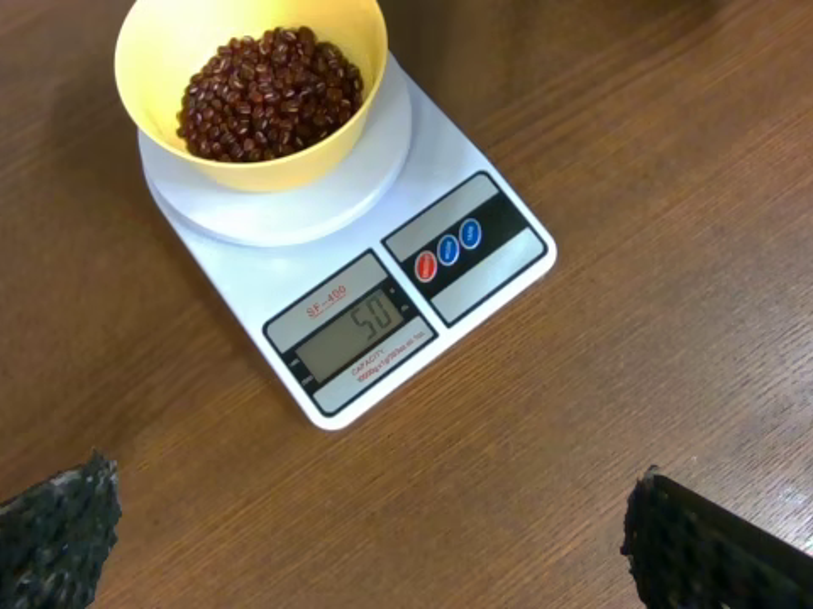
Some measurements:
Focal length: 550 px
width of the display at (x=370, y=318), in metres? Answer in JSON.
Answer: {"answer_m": 0.021}
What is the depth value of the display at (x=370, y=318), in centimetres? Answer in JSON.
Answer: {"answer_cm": 27.1}
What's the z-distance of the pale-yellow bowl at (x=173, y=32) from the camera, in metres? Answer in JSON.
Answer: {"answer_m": 0.266}
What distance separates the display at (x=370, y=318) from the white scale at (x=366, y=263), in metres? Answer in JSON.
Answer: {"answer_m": 0.028}
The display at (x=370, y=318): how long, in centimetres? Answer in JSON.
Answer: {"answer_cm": 5.1}
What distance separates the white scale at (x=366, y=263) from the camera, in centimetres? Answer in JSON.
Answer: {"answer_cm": 27.6}
